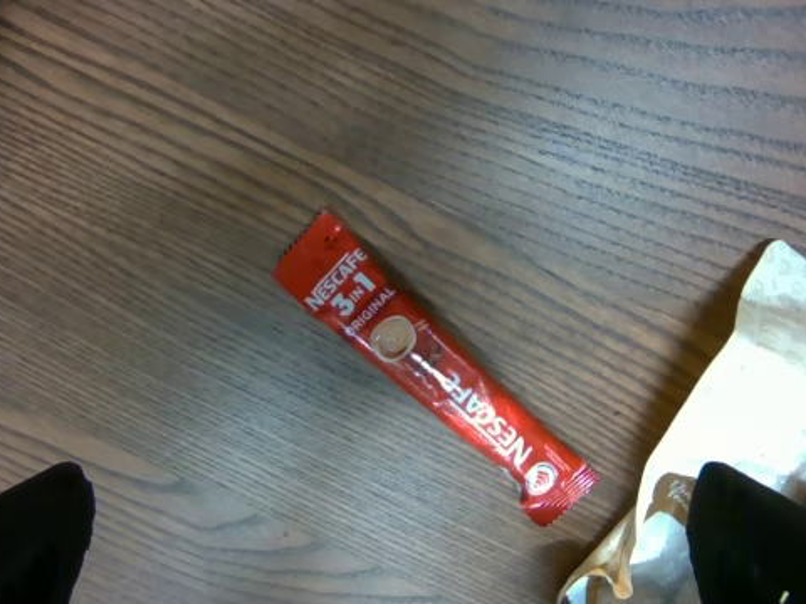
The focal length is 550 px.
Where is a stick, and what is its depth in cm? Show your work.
Position in the image: (427, 373)
Opposite edges: (297, 239), (570, 509)
Size in pixels = sqrt((570 - 297)**2 + (509 - 239)**2) = 384 px
Physical size ~ 15.7 cm
Distance = focal length * physical size / size in pixels = 550 * 15.7 / 384 = 22.5 cm
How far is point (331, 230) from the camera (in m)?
0.208
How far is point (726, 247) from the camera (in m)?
0.201
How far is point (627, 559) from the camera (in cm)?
22.6
